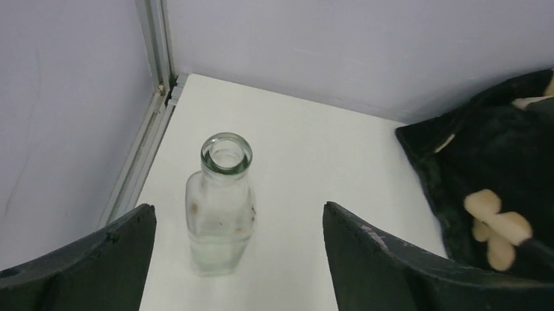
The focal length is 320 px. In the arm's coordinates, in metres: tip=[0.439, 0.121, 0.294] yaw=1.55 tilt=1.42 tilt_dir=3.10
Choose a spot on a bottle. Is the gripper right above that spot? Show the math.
Bottle: at (218, 196)
Spot straight below the gripper: (221, 301)
Gap right in the image ≈ -0.010 m
Gap up in the image ≈ 0.033 m
Image right, in the arm's axes = (cos(yaw), sin(yaw)) = (cos(1.55), sin(1.55)) = (0.021, 1.000)
Image up, in the arm's axes = (-sin(yaw), cos(yaw)) = (-1.000, 0.021)
Move = gap right * image right + gap up * image up = -0.010 * (0.021, 1.000) + 0.033 * (-1.000, 0.021) = (-0.033, -0.009) m
Goal = tip + move = (0.439, 0.121) + (-0.033, -0.009) = (0.406, 0.112) m
Distance to move = sqrt((-0.033)^2 + (-0.009)^2) = 0.034 m
Lined up (within 0.02 m)? 0.034 >= 0.02, so no
